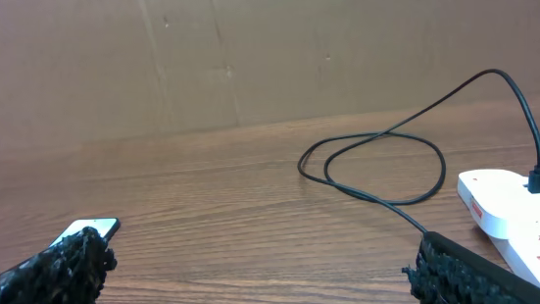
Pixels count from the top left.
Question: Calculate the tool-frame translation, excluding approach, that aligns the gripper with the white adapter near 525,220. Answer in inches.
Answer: right: 8 in, down: 4 in

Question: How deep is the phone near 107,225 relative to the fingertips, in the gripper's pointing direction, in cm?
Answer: 25 cm

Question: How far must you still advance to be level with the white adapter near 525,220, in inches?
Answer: 5 in

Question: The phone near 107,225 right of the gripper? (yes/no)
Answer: no

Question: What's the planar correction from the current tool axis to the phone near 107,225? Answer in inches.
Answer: left: 8 in, down: 8 in

